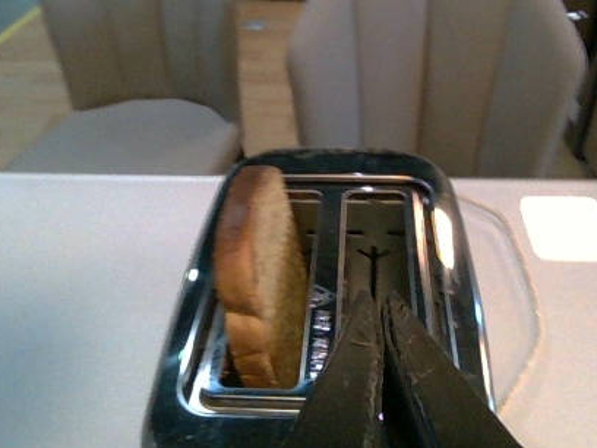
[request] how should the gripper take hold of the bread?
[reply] pinch it gently by its flat sides near the top so it doesn't get crushed, then lift it straight up.
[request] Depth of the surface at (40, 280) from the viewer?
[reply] Estimated at 60.6 centimeters.
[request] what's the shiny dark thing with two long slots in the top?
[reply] a toaster
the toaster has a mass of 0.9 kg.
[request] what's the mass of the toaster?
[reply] 0.9 kg
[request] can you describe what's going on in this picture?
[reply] a dark, shiny toaster sits on a white table with a slice of bread sticking out of its left slot, while the right slot is empty. a dark gripper reaches in from the bottom of the view, and there are light grey chairs behind the table.
